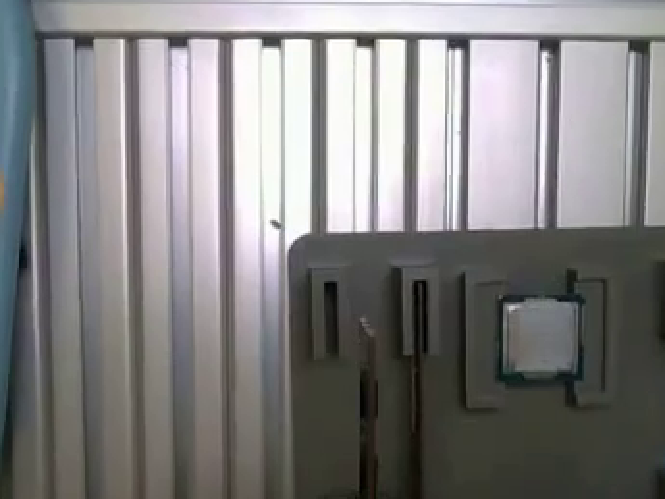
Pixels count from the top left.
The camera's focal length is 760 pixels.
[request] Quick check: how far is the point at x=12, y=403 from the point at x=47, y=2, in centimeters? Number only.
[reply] 17.3
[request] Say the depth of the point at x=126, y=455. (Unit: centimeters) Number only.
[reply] 32.8
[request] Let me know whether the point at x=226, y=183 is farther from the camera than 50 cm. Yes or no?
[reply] No
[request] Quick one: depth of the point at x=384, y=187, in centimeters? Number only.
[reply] 33.4
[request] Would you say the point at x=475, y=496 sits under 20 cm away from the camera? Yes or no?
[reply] No
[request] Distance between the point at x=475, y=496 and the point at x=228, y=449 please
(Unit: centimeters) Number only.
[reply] 11.1
